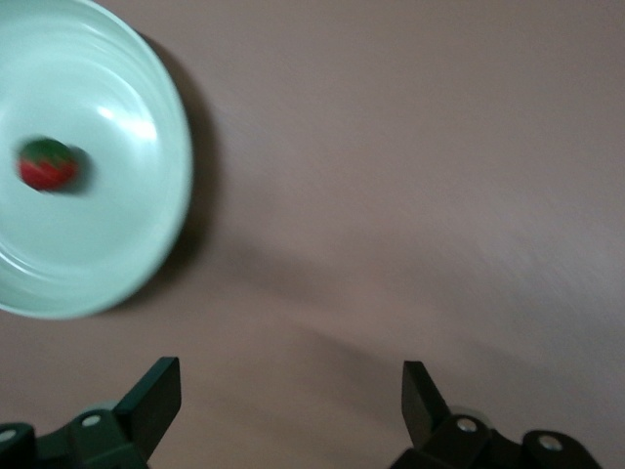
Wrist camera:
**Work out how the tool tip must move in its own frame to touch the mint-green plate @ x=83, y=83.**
14.0cm to the left, 15.5cm up and 9.3cm forward in the gripper frame.

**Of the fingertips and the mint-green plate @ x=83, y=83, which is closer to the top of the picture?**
The mint-green plate @ x=83, y=83 is nearer the top of the picture than the fingertips.

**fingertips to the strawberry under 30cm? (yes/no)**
Yes.

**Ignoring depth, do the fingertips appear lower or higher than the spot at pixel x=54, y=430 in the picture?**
In the picture, the fingertips appear higher than the spot at pixel x=54, y=430.

